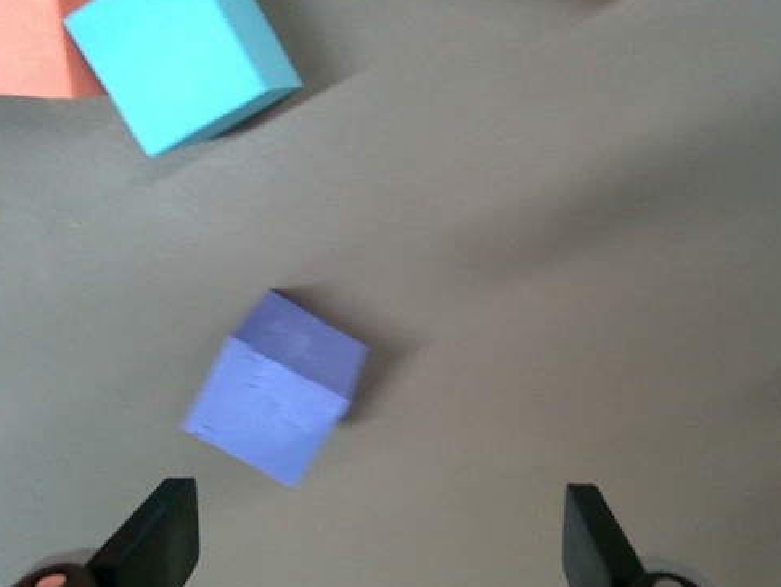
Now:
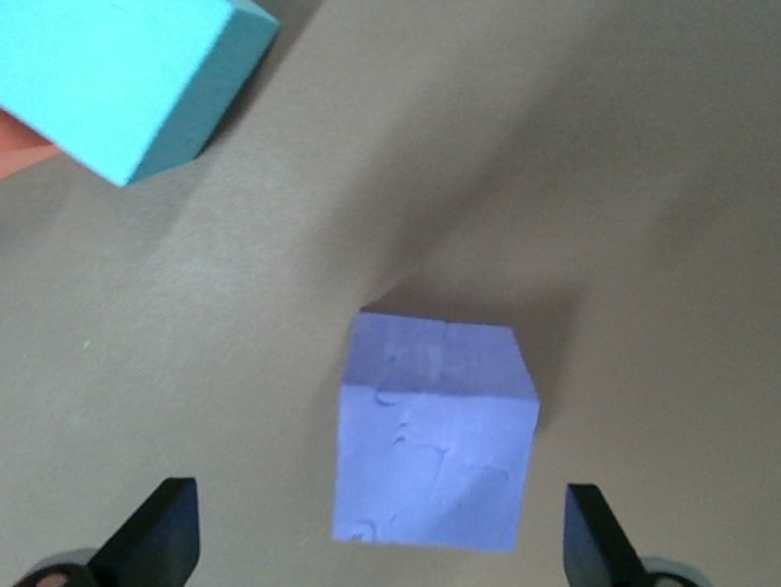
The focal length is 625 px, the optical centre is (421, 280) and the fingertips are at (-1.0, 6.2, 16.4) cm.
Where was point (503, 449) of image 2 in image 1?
[315, 421]
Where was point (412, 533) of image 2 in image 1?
[235, 447]
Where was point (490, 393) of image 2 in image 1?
[323, 383]
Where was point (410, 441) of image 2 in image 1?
[259, 389]
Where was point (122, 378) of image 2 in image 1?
[87, 258]
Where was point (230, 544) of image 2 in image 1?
[109, 403]
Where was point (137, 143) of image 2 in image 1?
[170, 136]
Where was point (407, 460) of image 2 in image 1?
[252, 400]
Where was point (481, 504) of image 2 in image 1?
[286, 448]
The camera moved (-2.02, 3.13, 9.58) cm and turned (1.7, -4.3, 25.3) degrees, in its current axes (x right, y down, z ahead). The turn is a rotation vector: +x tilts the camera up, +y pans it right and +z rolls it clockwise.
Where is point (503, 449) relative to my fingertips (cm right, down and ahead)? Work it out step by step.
Match in image 1: (315, 421)
Lens distortion: small
Without the rotation = (315, 421) rotated by (-1.7, 4.3, -25.3) degrees = (435, 461)
Shift in x = 435 - 503 = -68 px
Pixels from centre = 435 - 421 = 14 px
Depth = (focal length × move right - pixels from centre × move ahead) / shift = (625 × (-2.02) - 14 × 9.58) / (-68) = (-1262.5 - 134.12) / (-68) = -1396.62 / (-68) = 20.5 cm
Right of the camera = (x - centre x) × depth / focal length = (503 - 421) × 20.5 / 625 = 2.7 cm
Down from the camera = (y - centre y) × depth / focal length = (449 - 280) × 20.5 / 625 = 5.5 cm
Offset = (right, down, depth) - fingertips = (2.7, 5.5, 20.5) - (-1.0, 6.2, 16.4) = (3.7, -0.7, 4.1) cm
Would the fingertips close on that exact spot? no
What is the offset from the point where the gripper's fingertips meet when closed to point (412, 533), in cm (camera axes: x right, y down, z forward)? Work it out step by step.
Match in image 1: (235, 447)
Lens distortion: small
Without the rotation = (235, 447) rotated by (-1.7, 4.3, -25.3) degrees = (374, 517)
Shift in x = 374 - 412 = -38 px
Pixels from centre = 374 - 421 = -47 px
Depth = (focal length × move right - pixels from centre × move ahead) / shift = (625 × (-2.02) - (-47) × 9.58) / (-38) = (-1262.5 - (-450.26)) / (-38) = -812.24 / (-38) = 21.4 cm
Right of the camera = (x - centre x) × depth / focal length = (412 - 421) × 21.4 / 625 = -0.3 cm
Down from the camera = (y - centre y) × depth / focal length = (533 - 280) × 21.4 / 625 = 8.7 cm
Offset = (right, down, depth) - fingertips = (-0.3, 8.7, 21.4) - (-1.0, 6.2, 16.4) = (0.7, 2.5, 5.0) cm
Would the fingertips close on that exact spot? no
